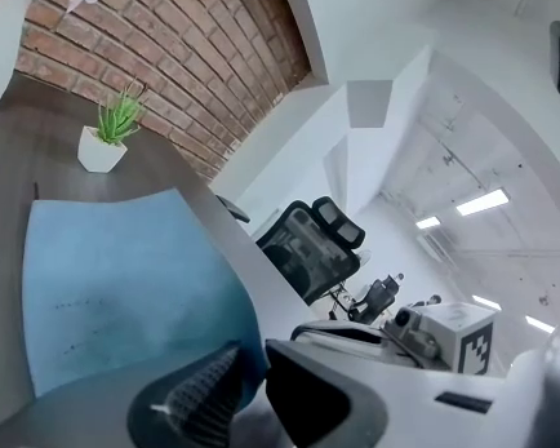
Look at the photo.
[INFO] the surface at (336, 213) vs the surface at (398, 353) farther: the surface at (336, 213)
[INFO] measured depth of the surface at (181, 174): 46.9 centimeters
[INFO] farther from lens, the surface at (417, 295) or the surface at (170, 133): the surface at (417, 295)
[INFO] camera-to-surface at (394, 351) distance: 14.5 centimeters
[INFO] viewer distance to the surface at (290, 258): 106.1 centimeters
